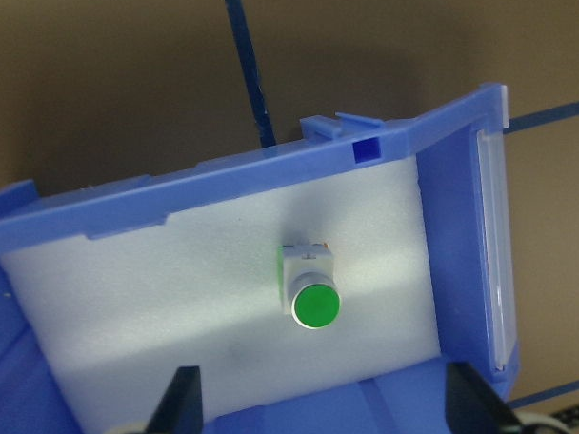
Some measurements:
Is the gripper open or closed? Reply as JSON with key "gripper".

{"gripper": "open"}

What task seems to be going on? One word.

Picking

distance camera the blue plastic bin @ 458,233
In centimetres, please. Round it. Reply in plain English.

The camera depth at the blue plastic bin @ 458,233 is 28 centimetres.

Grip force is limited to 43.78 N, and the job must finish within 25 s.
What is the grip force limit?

The grip force limit is 43.78 N.

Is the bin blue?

Yes, it's blue.

